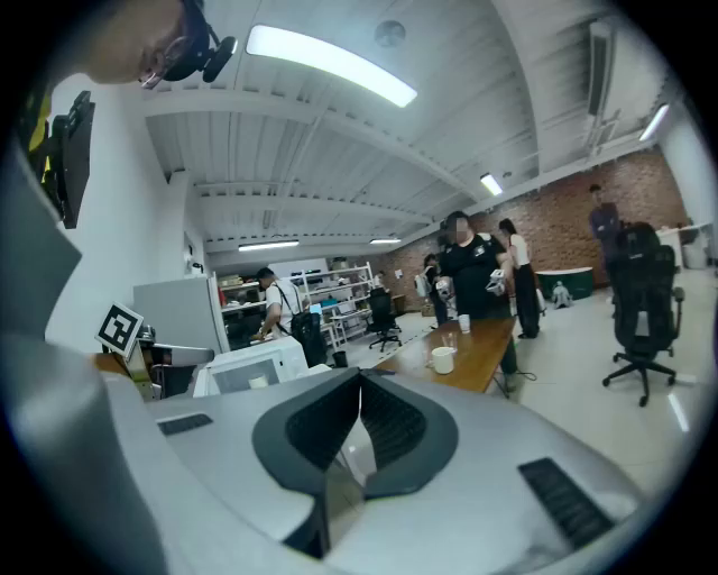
Does the surface at (477,284) or the surface at (273,284) sit farther from the camera?
Answer:
The surface at (273,284).
Does the surface at (495,310) or the surface at (261,282) sit farther from the camera?
Answer:
The surface at (261,282).
Looking at this photo, what's the depth of the surface at (480,280)?
Answer:
1.20 m.
What's the 3D distance the surface at (461,270) to the surface at (477,284)?
Answer:
0.18 m.
